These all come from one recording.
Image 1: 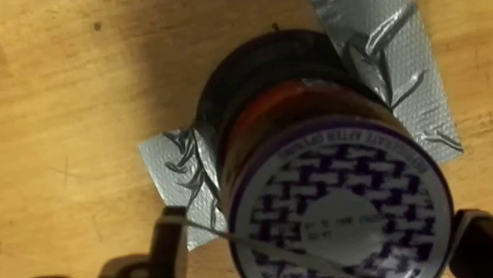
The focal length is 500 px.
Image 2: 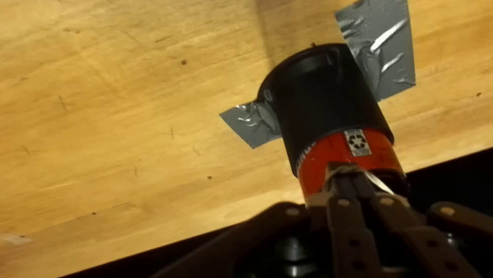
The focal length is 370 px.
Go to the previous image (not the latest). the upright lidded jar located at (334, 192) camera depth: 136 mm
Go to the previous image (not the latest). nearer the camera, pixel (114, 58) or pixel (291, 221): pixel (291, 221)
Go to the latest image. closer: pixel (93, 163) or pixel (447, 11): pixel (447, 11)
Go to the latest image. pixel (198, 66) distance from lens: 267 mm
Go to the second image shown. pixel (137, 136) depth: 325 mm
